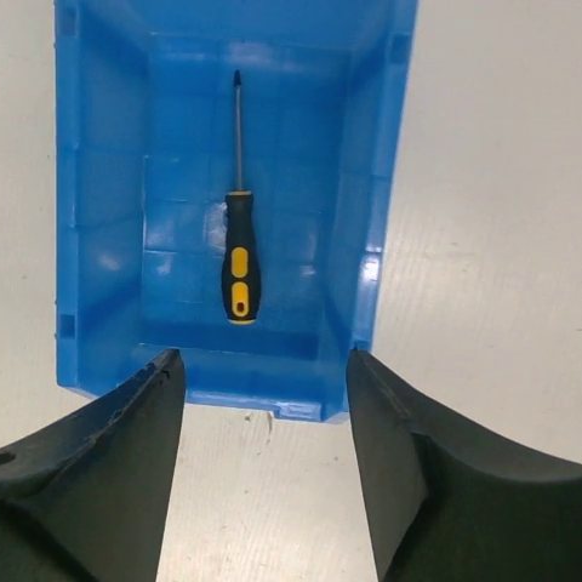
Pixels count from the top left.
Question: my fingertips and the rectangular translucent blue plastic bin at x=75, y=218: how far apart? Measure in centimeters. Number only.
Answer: 13.7

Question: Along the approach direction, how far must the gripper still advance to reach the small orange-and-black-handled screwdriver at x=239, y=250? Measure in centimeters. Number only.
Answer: 15.1

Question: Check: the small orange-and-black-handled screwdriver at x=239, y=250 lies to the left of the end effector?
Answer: Yes

